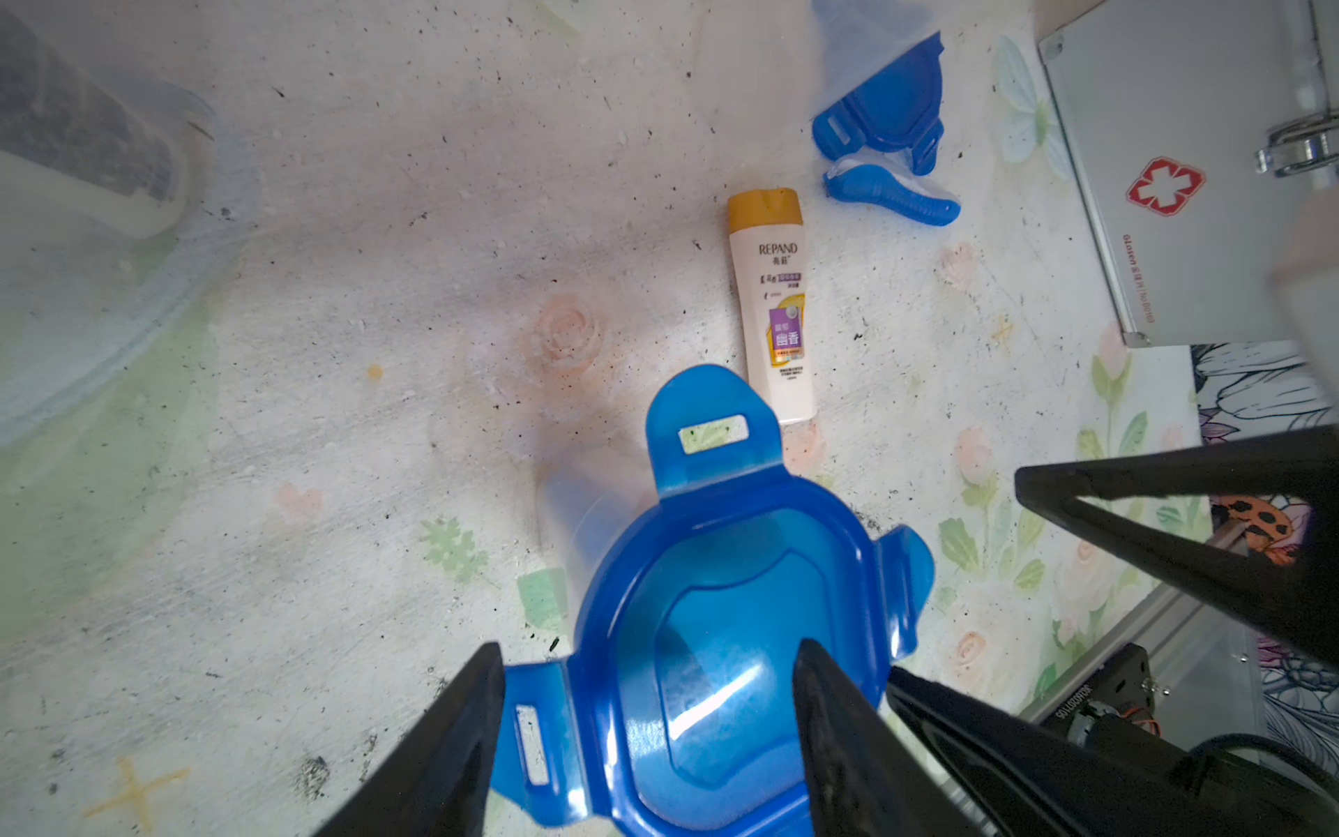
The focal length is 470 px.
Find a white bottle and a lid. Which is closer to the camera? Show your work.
White bottle: pixel (769, 254), depth: about 25.1 cm
Lid: pixel (886, 117), depth: about 29.4 cm
Comparison: 25.1 < 29.4
Closer to the camera: white bottle
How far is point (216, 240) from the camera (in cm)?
18.7
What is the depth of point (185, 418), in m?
0.185
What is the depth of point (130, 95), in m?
0.176
